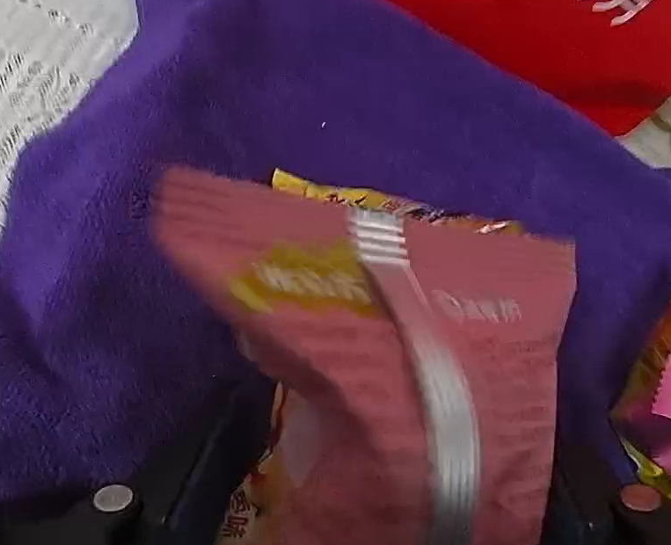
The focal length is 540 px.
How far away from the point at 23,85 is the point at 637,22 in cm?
25.2

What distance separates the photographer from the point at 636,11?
0.193m

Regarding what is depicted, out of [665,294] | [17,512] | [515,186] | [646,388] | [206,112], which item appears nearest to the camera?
[17,512]

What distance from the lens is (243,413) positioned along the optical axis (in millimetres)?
99

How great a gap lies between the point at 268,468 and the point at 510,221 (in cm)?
15.4

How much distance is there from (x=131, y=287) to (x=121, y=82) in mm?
66

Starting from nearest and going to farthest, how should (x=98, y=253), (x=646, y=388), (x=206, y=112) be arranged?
(x=98, y=253) → (x=206, y=112) → (x=646, y=388)

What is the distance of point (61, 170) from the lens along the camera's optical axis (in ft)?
0.417

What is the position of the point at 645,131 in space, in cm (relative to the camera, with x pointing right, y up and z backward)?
(22.8, 10.4, -34.3)

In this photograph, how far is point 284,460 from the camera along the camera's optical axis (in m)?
0.093

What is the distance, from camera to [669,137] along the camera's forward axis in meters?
0.361

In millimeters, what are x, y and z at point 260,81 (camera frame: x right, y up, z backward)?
(-25, 62, -168)

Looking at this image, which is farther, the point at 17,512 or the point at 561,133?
the point at 561,133

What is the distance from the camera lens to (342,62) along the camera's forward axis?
187mm

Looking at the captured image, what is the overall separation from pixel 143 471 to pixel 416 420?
46 mm

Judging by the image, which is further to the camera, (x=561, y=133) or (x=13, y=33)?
(x=561, y=133)

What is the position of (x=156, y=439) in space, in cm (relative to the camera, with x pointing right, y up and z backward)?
(-3.8, -3.5, -10.6)

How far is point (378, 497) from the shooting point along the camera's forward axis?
77 mm

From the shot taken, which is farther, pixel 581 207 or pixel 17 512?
pixel 581 207

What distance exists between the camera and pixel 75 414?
0.305 feet

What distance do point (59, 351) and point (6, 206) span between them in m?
0.063

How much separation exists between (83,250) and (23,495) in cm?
5.3

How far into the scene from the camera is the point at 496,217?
0.209 m
